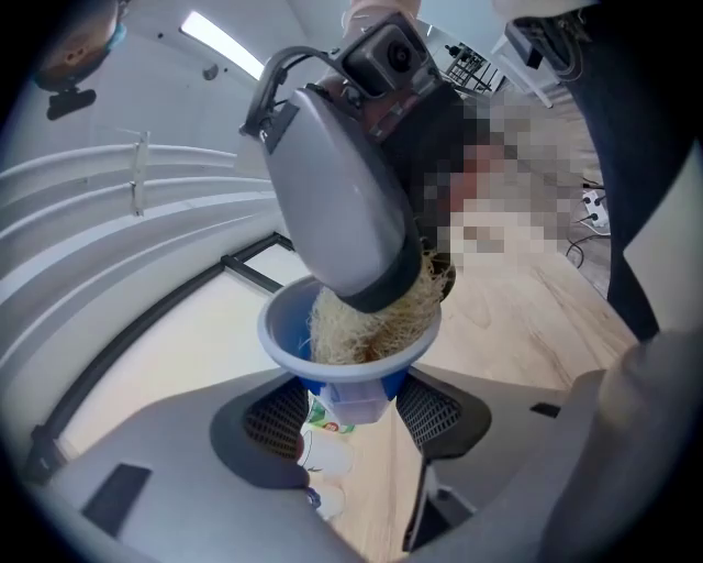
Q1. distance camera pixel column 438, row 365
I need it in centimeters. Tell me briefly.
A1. The camera sees pixel column 438, row 365 at a depth of 20.8cm.

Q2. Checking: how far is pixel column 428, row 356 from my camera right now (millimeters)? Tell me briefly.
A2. Pixel column 428, row 356 is at a depth of 234mm.

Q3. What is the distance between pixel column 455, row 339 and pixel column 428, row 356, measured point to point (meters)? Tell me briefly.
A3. Between pixel column 455, row 339 and pixel column 428, row 356, the distance is 0.053m.

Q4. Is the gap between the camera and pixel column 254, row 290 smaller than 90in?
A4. yes

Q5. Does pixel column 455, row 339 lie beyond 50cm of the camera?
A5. no

